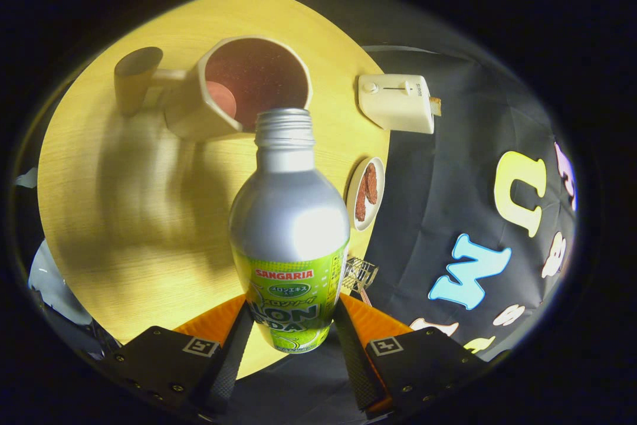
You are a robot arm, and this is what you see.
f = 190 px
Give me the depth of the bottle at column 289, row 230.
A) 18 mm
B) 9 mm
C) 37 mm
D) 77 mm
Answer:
D) 77 mm
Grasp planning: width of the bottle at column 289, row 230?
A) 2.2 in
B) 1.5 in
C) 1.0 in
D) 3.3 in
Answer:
A) 2.2 in
